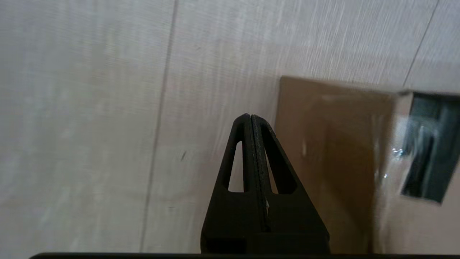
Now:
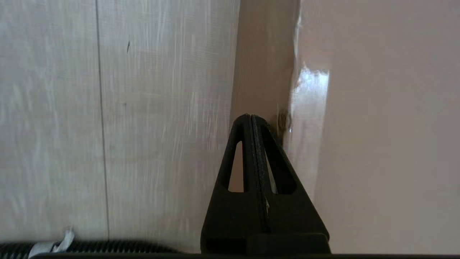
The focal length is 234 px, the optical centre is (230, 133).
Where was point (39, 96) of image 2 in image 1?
[96, 193]
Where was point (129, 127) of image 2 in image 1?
[179, 225]
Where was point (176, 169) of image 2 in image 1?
out of view
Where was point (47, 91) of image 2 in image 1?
[104, 189]
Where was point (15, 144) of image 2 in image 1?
[63, 238]
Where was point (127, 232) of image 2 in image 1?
out of view
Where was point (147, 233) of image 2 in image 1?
out of view
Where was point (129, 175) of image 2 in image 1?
out of view
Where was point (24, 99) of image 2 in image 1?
[81, 195]
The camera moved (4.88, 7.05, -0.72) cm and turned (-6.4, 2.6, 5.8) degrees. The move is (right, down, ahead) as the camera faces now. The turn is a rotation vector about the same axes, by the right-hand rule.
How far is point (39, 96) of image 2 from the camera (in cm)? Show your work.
In image 1: (96, 193)
Lens distortion: small
With the camera's turn undone = (96, 193) rotated by (6.4, -2.6, -5.8) degrees = (91, 181)
Parallax in y = 181 - 96 = 85 px
Pixels from centre = 181 - 133 = 48 px
Depth = (focal length · move down - pixels from centre · move ahead) / parallax = (234 · 7.05 - 48 · (-0.72)) / 85 = (1649.7 - (-34.56)) / 85 = 1684.26 / 85 = 19.8 cm
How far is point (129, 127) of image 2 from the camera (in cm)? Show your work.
In image 1: (179, 225)
Lens distortion: small
With the camera's turn undone = (179, 225) rotated by (6.4, -2.6, -5.8) degrees = (178, 202)
Parallax in y = 202 - 127 = 75 px
Pixels from centre = 202 - 133 = 69 px
Depth = (focal length · move down - pixels from centre · move ahead) / parallax = (234 · 7.05 - 69 · (-0.72)) / 75 = (1649.7 - (-49.68)) / 75 = 1699.38 / 75 = 22.7 cm
